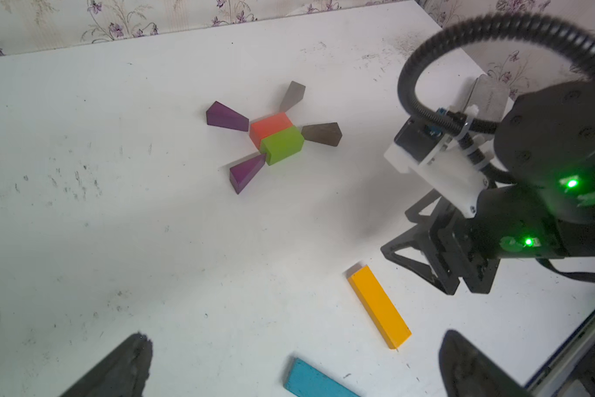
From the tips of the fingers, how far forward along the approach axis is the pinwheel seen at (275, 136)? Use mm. The pinwheel seen at (275, 136) is 352 mm ahead.
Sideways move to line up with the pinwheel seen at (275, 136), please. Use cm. 2.9 cm left to line up with the pinwheel seen at (275, 136).
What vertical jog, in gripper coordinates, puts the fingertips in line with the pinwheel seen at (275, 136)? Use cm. For the arm to point straight at the pinwheel seen at (275, 136), its up/down shift in gripper coordinates is 5.3 cm down.
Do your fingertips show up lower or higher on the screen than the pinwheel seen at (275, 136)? In the camera image, the fingertips appear lower than the pinwheel seen at (275, 136).
